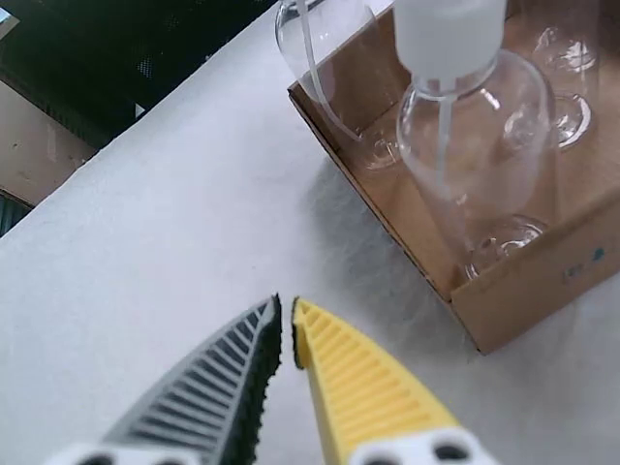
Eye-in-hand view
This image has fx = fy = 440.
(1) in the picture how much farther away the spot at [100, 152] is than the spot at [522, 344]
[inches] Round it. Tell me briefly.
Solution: The spot at [100, 152] is farther by 7in.
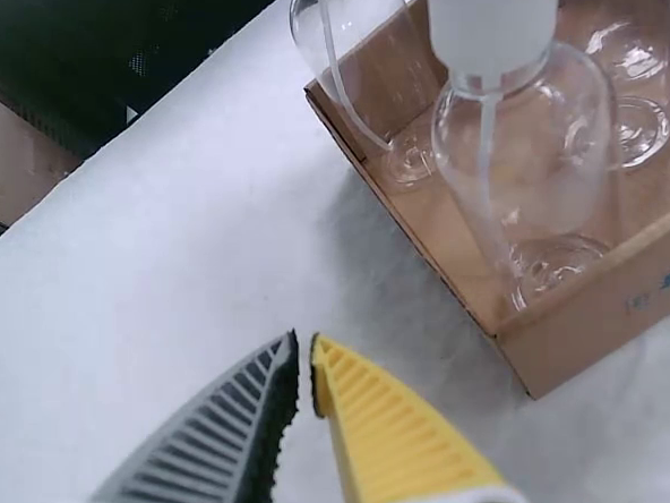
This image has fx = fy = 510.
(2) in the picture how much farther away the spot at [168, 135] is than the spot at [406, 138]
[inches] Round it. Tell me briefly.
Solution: The spot at [168, 135] is farther by 4in.
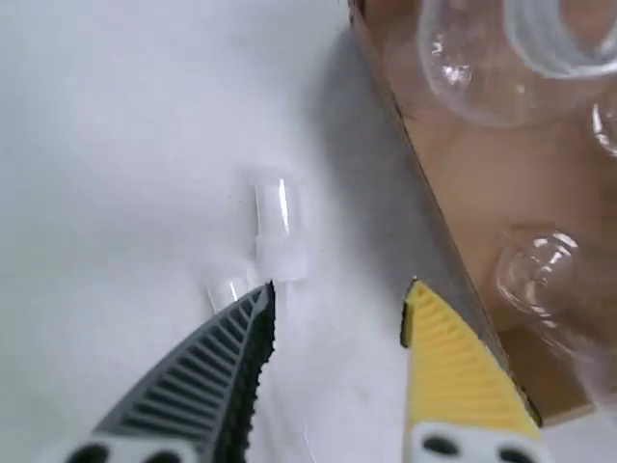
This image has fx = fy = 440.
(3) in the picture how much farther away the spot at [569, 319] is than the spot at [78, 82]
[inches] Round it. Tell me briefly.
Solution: The spot at [569, 319] is farther by 1in.
